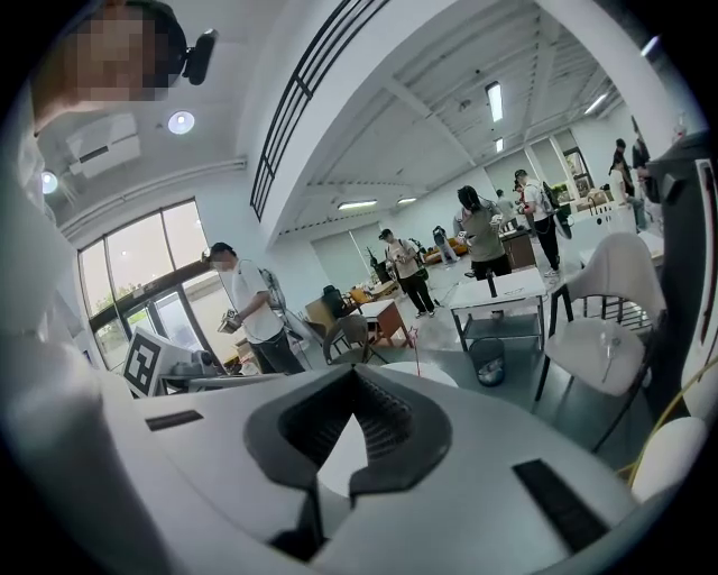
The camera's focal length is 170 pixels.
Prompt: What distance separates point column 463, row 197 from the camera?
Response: 136 cm

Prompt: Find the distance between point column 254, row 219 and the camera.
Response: 368 cm

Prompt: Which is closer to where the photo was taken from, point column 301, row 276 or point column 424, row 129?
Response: point column 424, row 129

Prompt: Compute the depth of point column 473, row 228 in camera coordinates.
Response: 150 cm

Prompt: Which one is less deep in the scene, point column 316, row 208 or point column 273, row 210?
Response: point column 273, row 210

